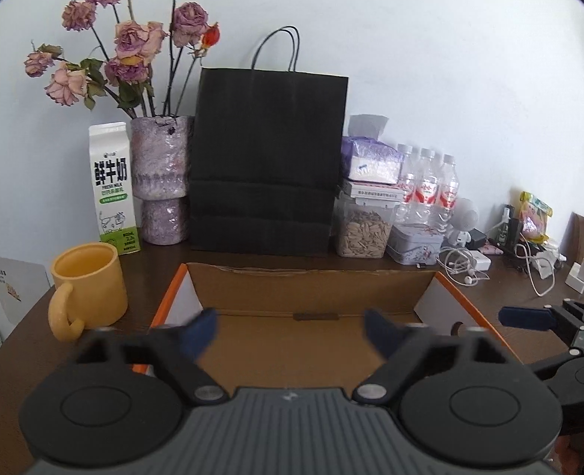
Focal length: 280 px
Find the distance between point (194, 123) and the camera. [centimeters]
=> about 42 centimeters
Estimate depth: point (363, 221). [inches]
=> about 19 inches
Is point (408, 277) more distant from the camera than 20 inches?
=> no
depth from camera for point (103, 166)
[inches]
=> about 14 inches
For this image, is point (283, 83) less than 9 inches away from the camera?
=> no
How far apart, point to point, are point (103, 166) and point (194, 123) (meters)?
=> about 0.17 meters
